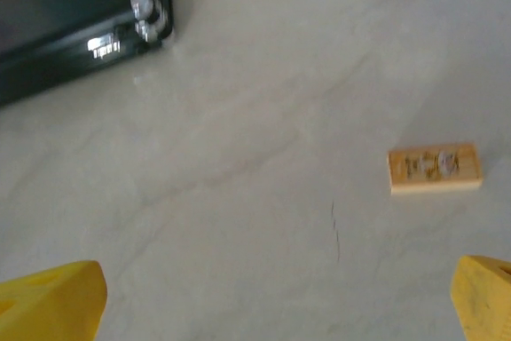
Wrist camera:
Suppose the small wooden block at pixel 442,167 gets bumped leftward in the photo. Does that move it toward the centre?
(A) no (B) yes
(B) yes

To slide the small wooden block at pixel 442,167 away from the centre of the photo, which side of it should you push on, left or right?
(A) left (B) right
(A) left

